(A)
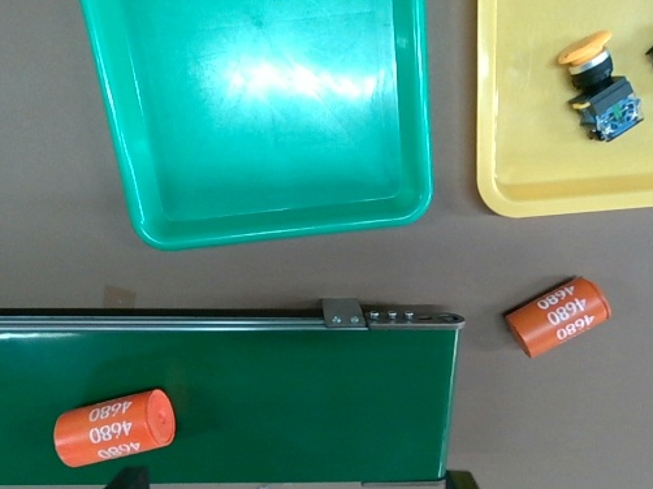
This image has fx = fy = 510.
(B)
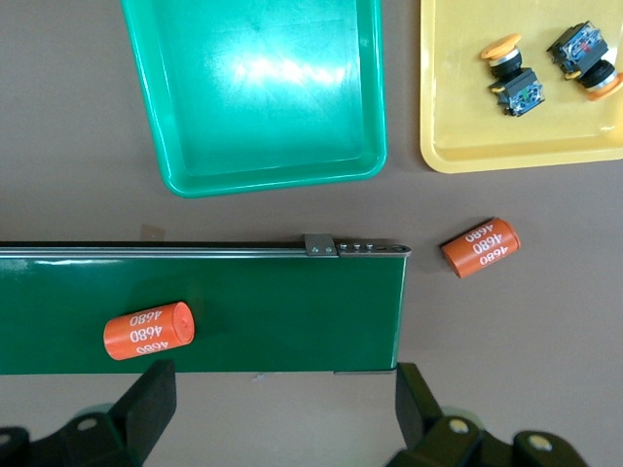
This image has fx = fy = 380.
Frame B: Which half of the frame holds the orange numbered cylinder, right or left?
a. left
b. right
a
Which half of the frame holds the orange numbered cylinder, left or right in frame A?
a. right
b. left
b
